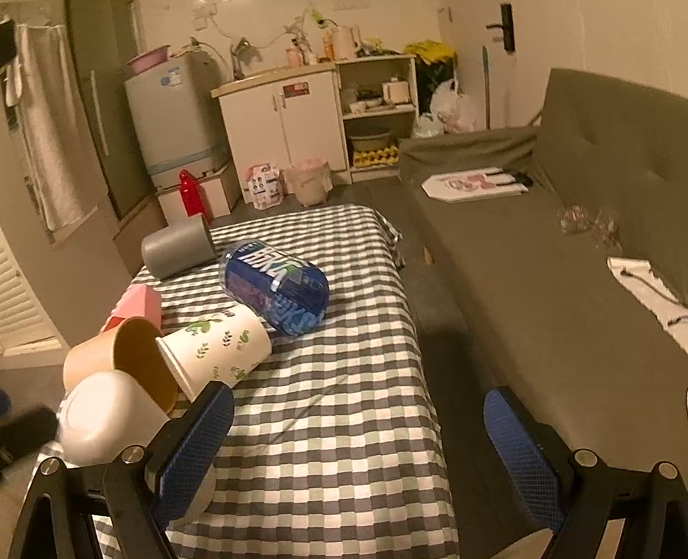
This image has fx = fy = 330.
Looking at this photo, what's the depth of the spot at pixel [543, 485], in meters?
0.059 m

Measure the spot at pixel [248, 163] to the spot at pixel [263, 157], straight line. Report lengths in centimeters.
10.2 cm

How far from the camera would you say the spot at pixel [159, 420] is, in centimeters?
15.8 cm

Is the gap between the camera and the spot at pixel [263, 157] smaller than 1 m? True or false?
False

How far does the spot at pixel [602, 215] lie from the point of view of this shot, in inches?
26.8 in

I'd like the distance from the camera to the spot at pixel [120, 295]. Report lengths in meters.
1.406 m

